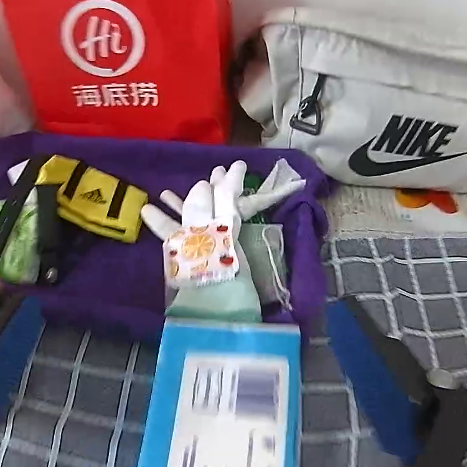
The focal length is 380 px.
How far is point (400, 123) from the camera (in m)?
0.332
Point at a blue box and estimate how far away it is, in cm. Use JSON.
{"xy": [220, 439], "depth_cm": 18.1}
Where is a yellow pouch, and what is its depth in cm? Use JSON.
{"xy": [102, 203], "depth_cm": 36.3}
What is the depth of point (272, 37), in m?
0.347
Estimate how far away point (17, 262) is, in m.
0.313
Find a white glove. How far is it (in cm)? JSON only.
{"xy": [208, 216], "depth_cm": 33.9}
